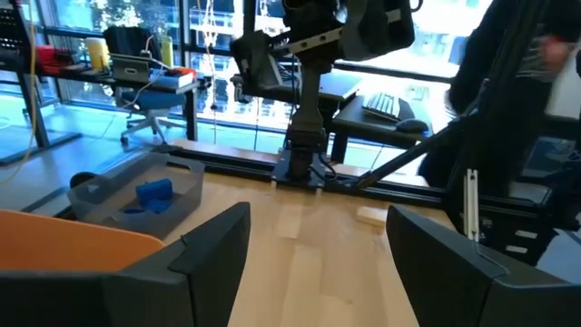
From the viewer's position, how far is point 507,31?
0.530 meters

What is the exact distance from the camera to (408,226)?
8.9cm

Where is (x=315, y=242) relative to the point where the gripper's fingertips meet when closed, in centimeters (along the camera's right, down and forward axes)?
(3.0, 11.9, 42.1)

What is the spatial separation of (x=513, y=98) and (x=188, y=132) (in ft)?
7.216

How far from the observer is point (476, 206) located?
610 millimetres

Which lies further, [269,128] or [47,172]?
[269,128]

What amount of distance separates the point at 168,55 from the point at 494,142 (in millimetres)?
2292

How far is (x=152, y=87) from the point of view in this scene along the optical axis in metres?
1.879

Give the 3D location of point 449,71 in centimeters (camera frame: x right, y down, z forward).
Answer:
(177.5, -107.7, 330.3)

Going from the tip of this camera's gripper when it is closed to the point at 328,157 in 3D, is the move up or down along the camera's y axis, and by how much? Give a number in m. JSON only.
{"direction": "up", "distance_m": 0.041}

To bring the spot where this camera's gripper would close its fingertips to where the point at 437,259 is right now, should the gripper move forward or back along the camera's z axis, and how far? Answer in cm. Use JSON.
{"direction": "back", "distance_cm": 3.5}

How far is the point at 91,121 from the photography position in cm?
328.2

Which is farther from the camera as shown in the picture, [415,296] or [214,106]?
[214,106]

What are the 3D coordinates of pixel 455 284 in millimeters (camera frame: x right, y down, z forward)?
(38, 28, 68)

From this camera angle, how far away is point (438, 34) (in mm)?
3185

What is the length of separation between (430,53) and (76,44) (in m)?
4.025

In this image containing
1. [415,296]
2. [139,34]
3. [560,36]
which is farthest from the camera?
[139,34]

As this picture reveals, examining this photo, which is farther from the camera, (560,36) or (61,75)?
(61,75)

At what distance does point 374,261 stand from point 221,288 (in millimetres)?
474

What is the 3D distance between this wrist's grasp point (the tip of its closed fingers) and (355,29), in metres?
0.344

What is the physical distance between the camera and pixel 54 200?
1.966 metres

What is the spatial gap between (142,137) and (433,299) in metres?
3.413

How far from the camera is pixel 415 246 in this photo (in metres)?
0.085

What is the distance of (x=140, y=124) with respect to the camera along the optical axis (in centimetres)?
303.9

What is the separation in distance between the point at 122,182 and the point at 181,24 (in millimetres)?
3236

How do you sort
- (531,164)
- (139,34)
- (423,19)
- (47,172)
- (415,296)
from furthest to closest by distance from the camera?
(423,19) → (139,34) → (47,172) → (531,164) → (415,296)

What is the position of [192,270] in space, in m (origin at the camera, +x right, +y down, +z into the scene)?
(-0.021, 0.022, 0.061)
